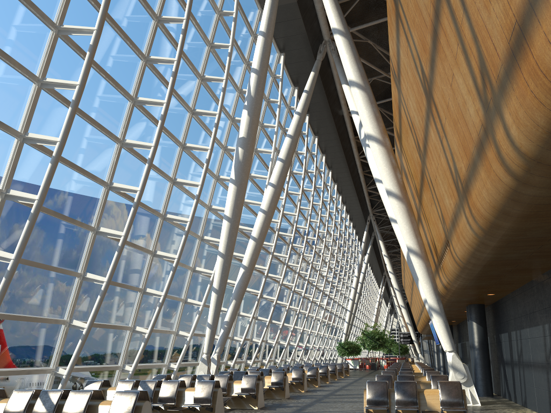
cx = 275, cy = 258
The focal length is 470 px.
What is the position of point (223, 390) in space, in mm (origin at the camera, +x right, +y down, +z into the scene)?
(-1402, 3572, 12813)

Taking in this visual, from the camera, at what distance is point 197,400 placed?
983 cm

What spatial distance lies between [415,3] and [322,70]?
1629cm

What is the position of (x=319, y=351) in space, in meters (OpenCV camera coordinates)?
(4.00, 8.53, 43.27)

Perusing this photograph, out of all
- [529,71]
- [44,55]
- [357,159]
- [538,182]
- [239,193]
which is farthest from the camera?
[357,159]

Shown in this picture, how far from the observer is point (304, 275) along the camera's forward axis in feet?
105

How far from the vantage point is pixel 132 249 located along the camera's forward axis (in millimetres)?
12876

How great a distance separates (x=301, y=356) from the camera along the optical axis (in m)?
33.6

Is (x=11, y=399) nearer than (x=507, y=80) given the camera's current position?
No

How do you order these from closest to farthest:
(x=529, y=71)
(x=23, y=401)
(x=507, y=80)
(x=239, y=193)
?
(x=529, y=71) → (x=507, y=80) → (x=23, y=401) → (x=239, y=193)

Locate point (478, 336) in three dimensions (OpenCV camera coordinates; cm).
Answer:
(679, 265, 1591)

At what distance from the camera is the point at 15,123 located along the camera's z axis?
8704 mm

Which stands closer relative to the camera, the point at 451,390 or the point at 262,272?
the point at 451,390

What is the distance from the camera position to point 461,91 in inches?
221

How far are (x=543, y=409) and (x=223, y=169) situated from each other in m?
12.3

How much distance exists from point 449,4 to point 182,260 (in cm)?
1203

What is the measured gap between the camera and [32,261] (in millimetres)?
9686

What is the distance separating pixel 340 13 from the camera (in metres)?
13.7

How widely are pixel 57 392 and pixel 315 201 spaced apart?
82.7 feet

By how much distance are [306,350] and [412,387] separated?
29195mm

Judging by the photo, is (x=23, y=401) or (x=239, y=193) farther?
(x=239, y=193)

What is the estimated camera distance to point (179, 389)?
33.5 ft

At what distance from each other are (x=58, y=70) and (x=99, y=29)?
1.31 metres
